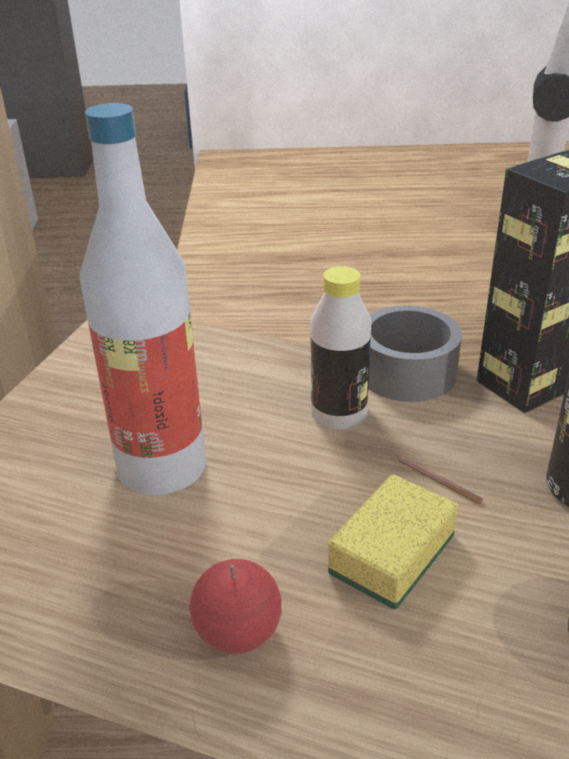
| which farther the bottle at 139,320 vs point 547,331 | Point 547,331. |
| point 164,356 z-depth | 59.1 cm. |
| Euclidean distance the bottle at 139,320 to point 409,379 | 28.1 cm. |
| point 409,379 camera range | 74.2 cm. |
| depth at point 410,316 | 80.2 cm. |
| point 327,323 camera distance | 67.0 cm. |
